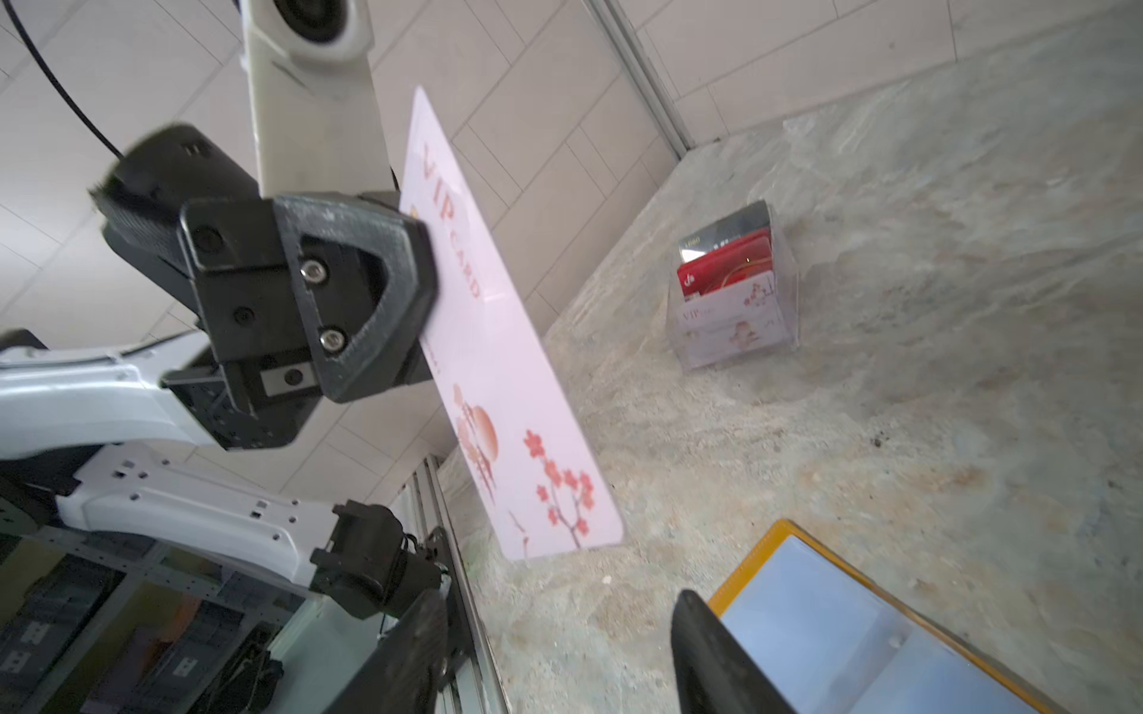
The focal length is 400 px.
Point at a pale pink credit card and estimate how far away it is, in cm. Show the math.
Position in the image: (530, 457)
Opposite edges: (405, 166), (568, 551)
Size in pixels = √((568 − 405)² + (551 − 166)²) = 418 px
Physical size ≈ 9.1 cm
Depth = focal length × physical size / size in pixels = 400 × 9.1 / 418 = 8.7 cm
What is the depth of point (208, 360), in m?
0.24
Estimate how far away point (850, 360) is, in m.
0.30
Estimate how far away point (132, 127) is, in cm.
51.3
